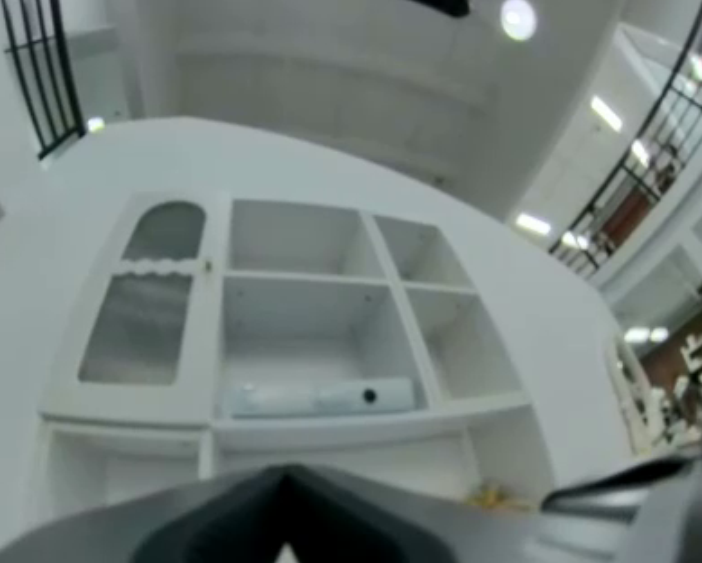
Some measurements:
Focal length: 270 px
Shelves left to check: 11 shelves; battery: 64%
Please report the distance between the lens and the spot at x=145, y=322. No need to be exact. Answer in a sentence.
Its depth is about 387 mm.

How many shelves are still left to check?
There are 11 shelves left to check.

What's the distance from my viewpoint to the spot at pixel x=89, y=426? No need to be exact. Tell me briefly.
244 mm from the camera.

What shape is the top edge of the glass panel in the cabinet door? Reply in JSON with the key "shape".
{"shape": "arched"}

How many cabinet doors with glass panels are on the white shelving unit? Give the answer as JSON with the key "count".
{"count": 1}

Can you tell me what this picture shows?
A white cabinet with open shelves and a glass-panelled door stands against a white wall, seen from below with a ceiling, lights and black railings above.

